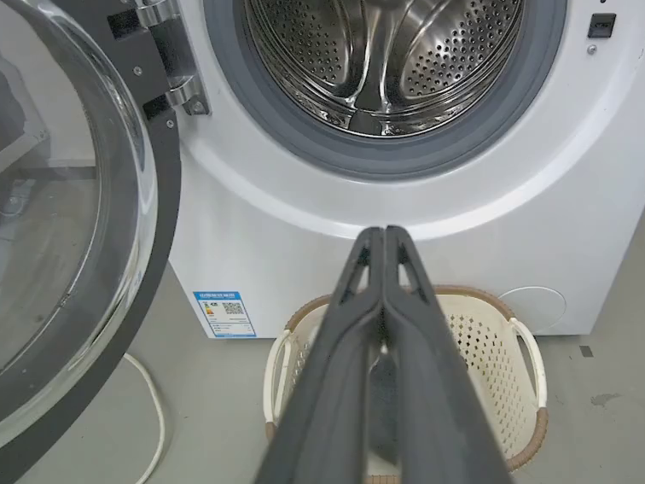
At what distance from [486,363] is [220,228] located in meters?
0.402

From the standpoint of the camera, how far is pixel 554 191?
1.409 ft

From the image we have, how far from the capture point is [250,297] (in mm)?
626

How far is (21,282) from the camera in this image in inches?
13.91

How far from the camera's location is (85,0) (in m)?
0.320

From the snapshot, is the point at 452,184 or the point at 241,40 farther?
the point at 452,184

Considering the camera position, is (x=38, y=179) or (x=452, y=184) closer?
(x=38, y=179)

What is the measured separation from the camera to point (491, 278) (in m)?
0.533

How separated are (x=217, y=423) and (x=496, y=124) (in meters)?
0.551

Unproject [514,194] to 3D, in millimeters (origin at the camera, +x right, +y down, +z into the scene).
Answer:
(222, -54, 455)

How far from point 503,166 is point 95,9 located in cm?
40.0

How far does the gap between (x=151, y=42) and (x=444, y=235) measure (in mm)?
361

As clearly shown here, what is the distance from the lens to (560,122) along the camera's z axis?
0.396 m

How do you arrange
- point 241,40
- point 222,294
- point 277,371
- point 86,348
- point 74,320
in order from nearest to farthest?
point 86,348 < point 74,320 < point 241,40 < point 277,371 < point 222,294

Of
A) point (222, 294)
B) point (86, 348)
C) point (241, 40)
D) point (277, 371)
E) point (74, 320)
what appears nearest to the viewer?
point (86, 348)

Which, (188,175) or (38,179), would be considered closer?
(38,179)

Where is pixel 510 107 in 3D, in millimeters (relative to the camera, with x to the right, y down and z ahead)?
(191, -138, 395)

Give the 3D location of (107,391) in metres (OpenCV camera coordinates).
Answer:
(-0.327, 0.229, 0.710)

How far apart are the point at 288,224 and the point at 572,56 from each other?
0.361m

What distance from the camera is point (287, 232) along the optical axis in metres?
0.534

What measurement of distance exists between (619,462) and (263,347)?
0.537 meters

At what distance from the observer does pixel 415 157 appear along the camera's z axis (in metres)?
0.459

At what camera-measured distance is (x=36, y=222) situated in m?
0.351
